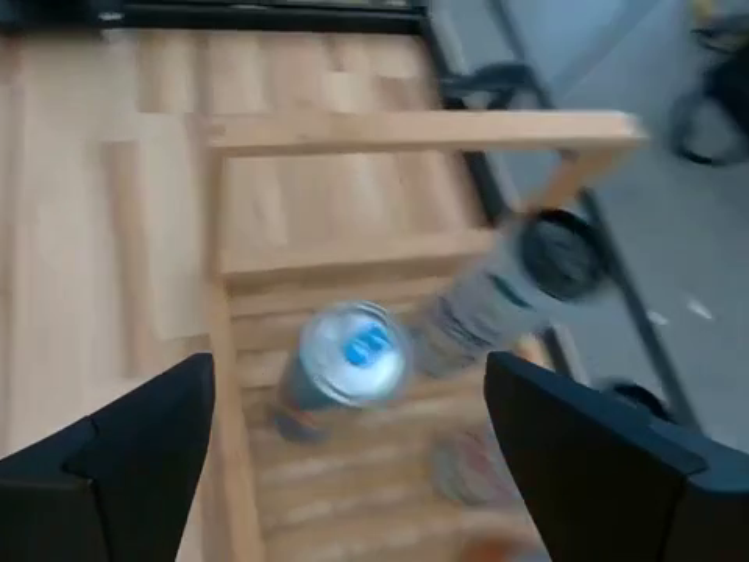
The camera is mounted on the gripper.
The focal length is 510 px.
Q: In a mirror-image copy of this picture, where would the Spindrift can seen at 542,270 be relative to the blue-bodied can seen at 345,373: left or right?
A: Left.
Q: If a card slides sideways across the lens and the blue-bodied can seen at 345,373 is still visible after the Spindrift can seen at 542,270 is hidden, which side did the card come from, right or left?
A: Right.
